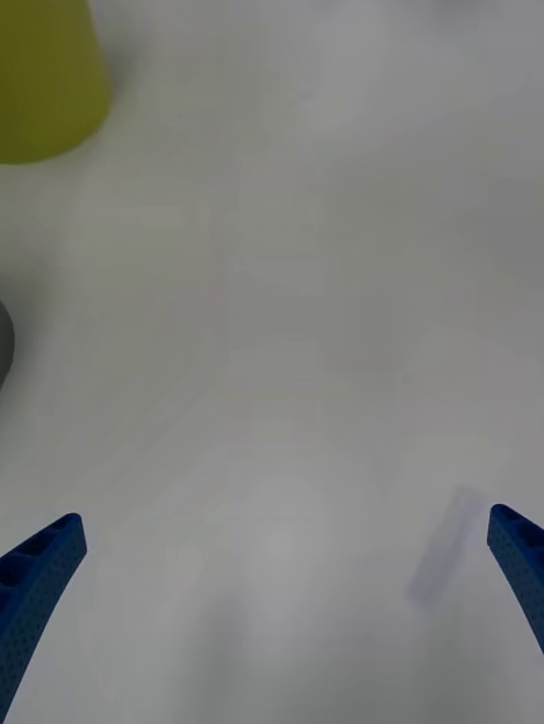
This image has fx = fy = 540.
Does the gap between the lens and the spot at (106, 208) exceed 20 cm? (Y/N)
Y
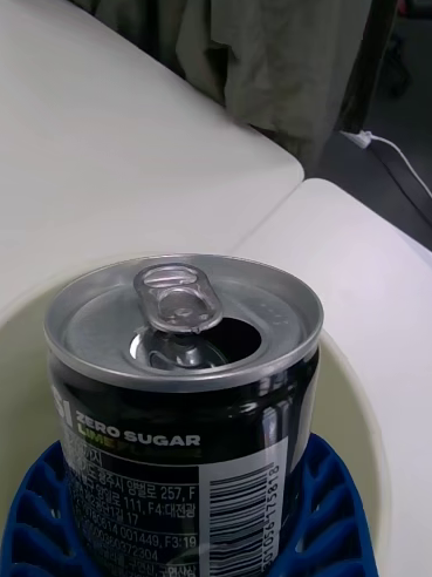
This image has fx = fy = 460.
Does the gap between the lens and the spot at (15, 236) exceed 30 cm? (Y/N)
Y
